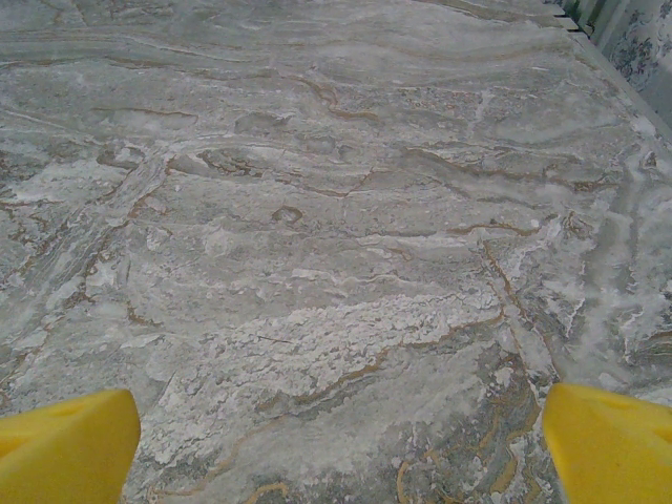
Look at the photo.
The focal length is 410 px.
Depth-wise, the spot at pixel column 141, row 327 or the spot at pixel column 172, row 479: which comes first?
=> The spot at pixel column 172, row 479, by the look of it.
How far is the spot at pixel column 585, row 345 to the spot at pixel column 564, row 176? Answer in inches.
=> Looks like 4.1 inches.
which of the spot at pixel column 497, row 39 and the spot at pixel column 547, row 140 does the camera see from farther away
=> The spot at pixel column 497, row 39 is deeper.
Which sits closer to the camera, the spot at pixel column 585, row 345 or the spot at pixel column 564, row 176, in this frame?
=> Pretty sure it's the spot at pixel column 585, row 345.
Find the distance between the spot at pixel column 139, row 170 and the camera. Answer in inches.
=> Somewhere near 8.7 inches.
